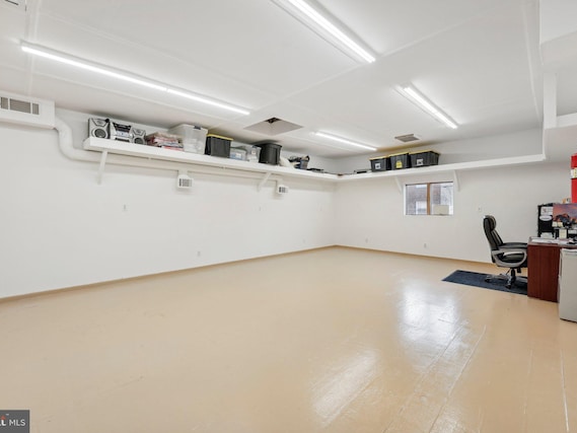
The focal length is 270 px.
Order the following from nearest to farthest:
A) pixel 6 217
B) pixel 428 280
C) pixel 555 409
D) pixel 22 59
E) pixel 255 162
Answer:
pixel 555 409
pixel 22 59
pixel 6 217
pixel 428 280
pixel 255 162

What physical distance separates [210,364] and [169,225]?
359cm

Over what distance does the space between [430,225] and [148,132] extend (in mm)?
6673

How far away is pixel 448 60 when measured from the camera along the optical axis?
288 cm

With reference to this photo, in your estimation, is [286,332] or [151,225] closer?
[286,332]

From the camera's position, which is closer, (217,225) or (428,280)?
(428,280)

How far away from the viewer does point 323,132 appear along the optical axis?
5584 millimetres

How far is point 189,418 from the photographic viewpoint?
5.27ft

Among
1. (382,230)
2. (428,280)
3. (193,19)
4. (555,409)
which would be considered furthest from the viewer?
(382,230)

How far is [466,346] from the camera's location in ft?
8.32

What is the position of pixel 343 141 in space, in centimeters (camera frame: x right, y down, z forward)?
(125, -172, 635)

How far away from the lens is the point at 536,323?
10.00 feet

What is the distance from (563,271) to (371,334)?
7.76ft

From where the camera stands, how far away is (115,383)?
6.31 ft

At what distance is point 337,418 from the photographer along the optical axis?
5.33 feet

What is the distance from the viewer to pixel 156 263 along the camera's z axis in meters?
5.03

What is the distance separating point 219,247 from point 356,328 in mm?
3839

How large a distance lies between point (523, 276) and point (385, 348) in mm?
4419

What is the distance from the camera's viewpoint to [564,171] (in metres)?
5.25

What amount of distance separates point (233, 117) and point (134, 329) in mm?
3362

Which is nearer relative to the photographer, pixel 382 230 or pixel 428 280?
pixel 428 280

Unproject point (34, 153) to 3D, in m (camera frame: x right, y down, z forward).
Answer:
(-3.60, -0.89, 3.84)

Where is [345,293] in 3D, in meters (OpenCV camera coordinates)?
(0.84, 1.15, 4.10)
